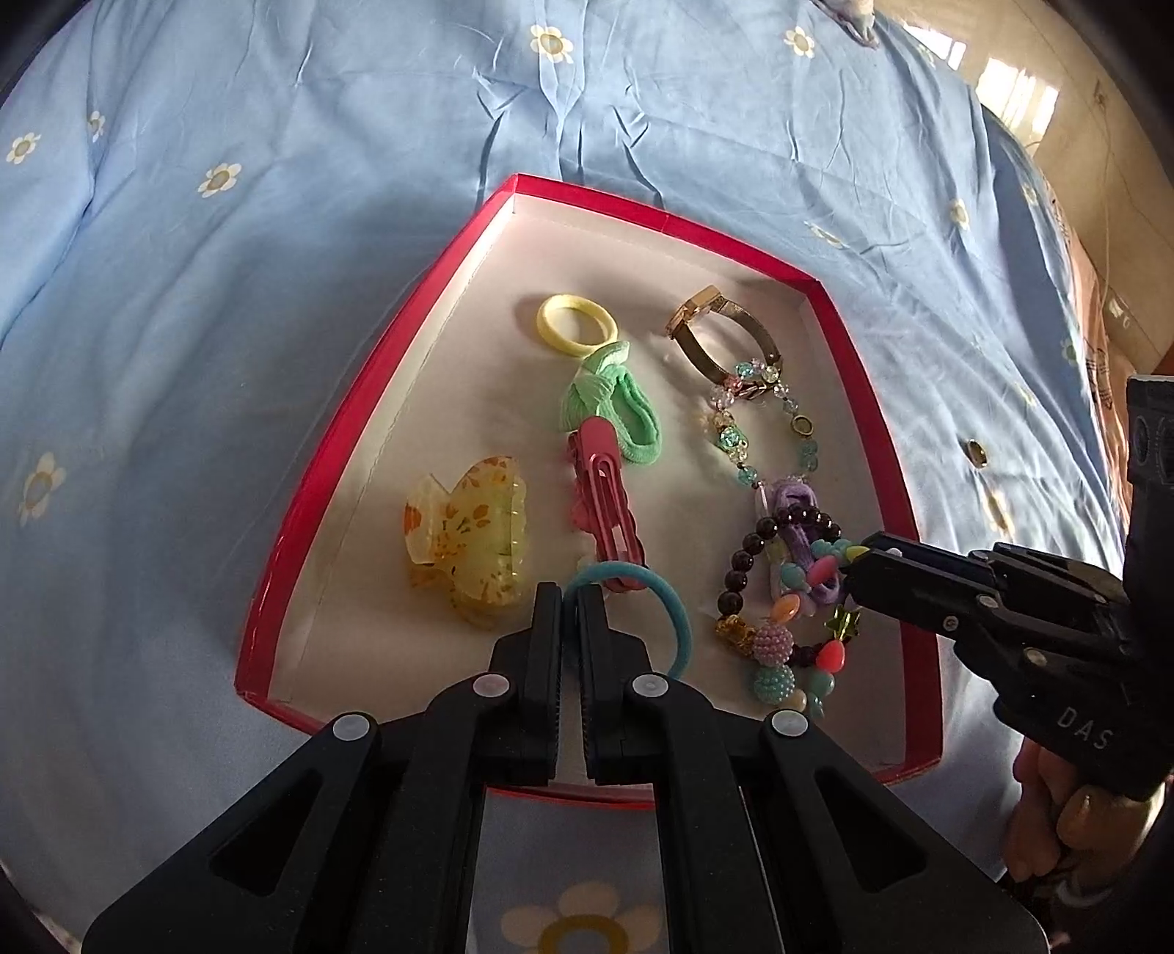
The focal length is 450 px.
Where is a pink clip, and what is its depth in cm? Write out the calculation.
Location: (601, 501)
Edge pixels: (581, 424), (613, 560)
Size in the image = sqrt((613 - 581)^2 + (560 - 424)^2) = 140 px
True size: about 4.5 cm
Distance = focal length * true size / size in the image = 450 * 4.5 / 140 = 14.5 cm
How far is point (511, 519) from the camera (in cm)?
11.3
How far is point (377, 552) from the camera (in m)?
0.12
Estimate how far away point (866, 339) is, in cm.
26.7
